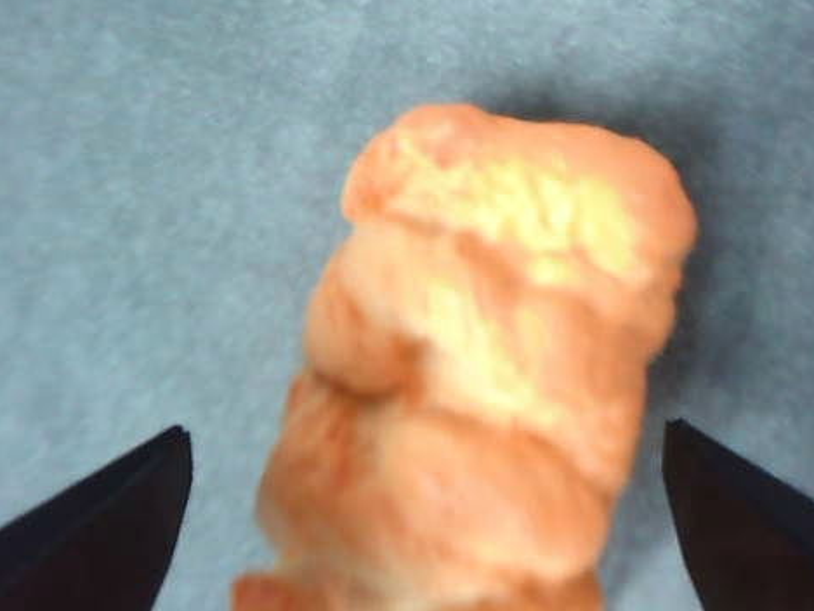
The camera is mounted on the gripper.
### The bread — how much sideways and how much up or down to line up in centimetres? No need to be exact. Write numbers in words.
one centimetre to the right; two centimetres up

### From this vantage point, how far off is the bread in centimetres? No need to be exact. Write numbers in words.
eleven centimetres

